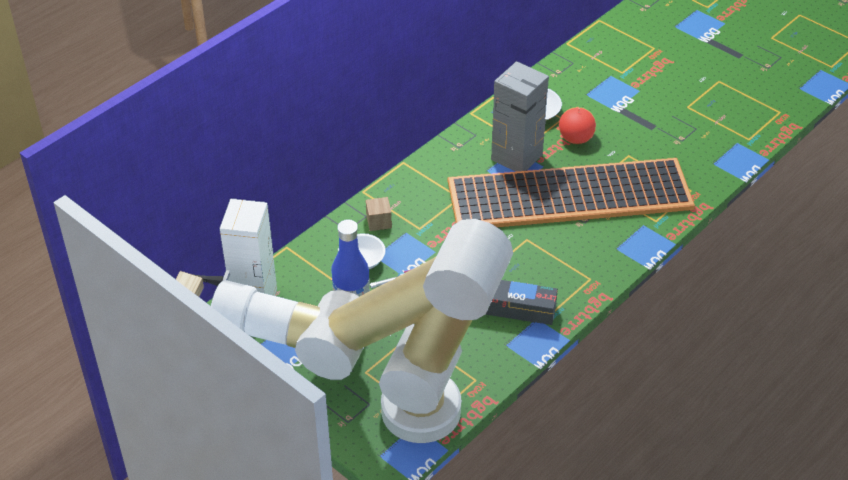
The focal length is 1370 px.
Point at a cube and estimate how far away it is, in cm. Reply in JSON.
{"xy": [378, 214], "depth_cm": 243.4}
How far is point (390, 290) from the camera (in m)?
1.993
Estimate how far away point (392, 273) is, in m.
2.387
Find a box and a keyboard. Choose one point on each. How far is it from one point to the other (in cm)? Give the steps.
Box: at (249, 245), depth ≈ 219.2 cm
Keyboard: at (571, 193), depth ≈ 250.6 cm
Offset across the image ≈ 55.6 cm
Depth offset = 250.6 − 219.2 = 31.4 cm
Total distance = √(offset across the image² + depth offset²) = √(55.6² + 31.4²) = 63.9 cm
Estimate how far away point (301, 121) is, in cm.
283.5
